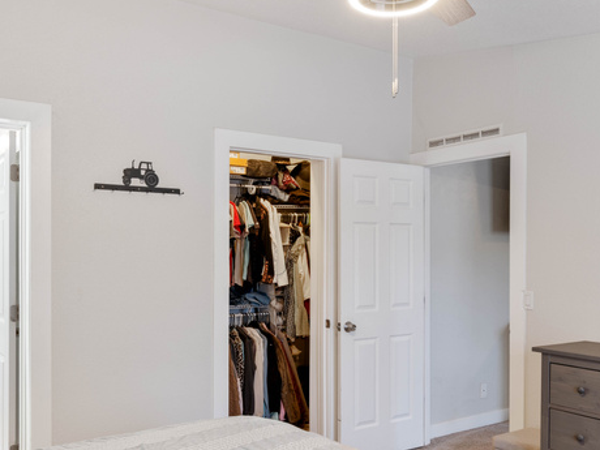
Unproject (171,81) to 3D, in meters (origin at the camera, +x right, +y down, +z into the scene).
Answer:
(-0.68, -0.75, 3.27)

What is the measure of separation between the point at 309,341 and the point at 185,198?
5.08 ft

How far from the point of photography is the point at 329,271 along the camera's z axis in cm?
384

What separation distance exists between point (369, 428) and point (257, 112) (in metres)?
2.07

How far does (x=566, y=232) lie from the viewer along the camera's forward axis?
11.3ft

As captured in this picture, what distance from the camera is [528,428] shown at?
338 centimetres

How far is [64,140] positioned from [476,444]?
10.8 feet

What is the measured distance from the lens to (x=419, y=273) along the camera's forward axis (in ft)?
13.5

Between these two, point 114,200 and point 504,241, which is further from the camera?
point 504,241

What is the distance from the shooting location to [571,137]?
3.44 meters

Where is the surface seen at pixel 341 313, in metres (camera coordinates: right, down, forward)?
(0.25, 0.56, 3.73)

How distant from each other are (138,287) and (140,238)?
0.26 meters

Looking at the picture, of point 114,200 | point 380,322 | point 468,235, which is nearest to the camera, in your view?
point 114,200

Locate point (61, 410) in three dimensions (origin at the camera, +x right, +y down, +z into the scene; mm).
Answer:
(-1133, 886, 2800)

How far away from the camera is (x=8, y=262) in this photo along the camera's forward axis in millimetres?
2954

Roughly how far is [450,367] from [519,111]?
1.89 metres

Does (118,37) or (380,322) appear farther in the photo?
(380,322)

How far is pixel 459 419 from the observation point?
448 cm

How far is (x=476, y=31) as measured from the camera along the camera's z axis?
3495mm

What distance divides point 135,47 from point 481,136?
2.13 m

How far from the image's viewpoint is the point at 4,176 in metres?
3.04

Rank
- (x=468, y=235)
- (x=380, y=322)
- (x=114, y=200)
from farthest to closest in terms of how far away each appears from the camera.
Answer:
(x=468, y=235), (x=380, y=322), (x=114, y=200)
